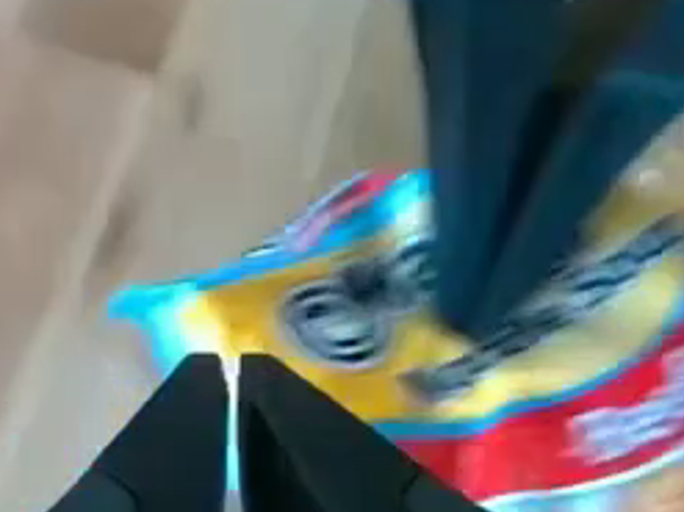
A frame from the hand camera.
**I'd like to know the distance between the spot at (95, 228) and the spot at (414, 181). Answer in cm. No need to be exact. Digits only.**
7

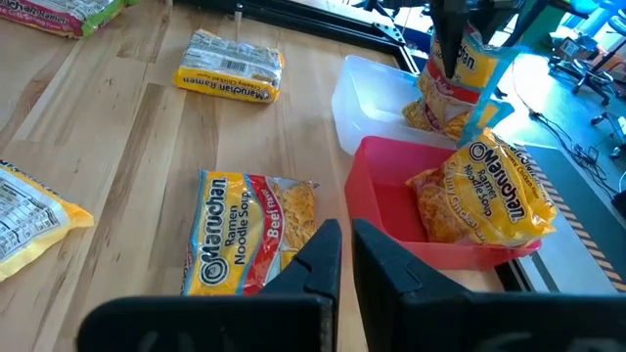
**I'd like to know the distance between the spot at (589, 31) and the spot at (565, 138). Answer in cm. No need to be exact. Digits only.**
203

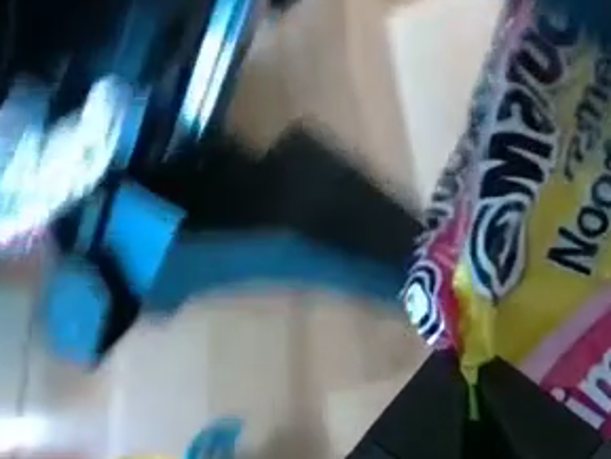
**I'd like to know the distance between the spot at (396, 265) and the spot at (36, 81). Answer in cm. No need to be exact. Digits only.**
7

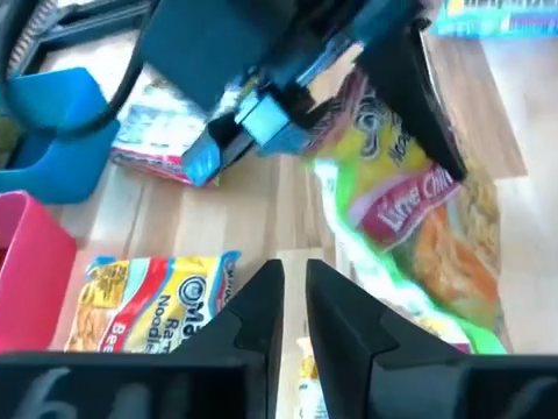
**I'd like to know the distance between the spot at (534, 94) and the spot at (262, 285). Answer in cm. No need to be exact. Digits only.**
30

